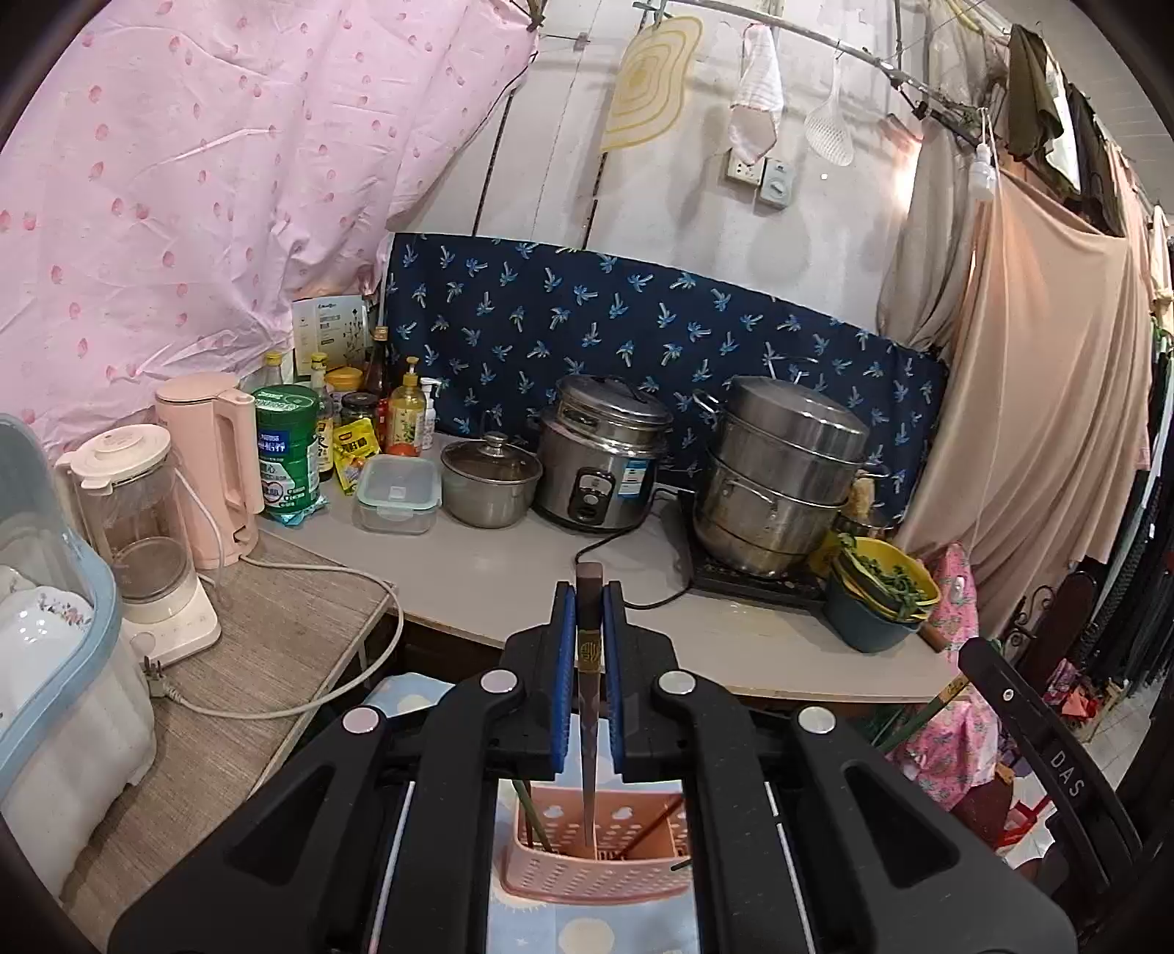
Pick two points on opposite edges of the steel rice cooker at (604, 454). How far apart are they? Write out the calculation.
Real size ≈ 22.1 cm
Edges: (539, 443), (656, 463)
Size in the image = √((656 - 539)² + (463 - 443)²) = 119 px
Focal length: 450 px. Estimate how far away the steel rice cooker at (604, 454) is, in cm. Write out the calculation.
Distance = focal length · real size / size in the image = 450 · 22.1 / 119 = 83.6 cm
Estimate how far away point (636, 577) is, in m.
0.770
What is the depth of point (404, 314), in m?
1.011
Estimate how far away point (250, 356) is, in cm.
62.1
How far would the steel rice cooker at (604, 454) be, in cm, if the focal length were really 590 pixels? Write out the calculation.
Distance = focal length · real size / size in the image = 590 · 22.1 / 119 = 109.6 cm
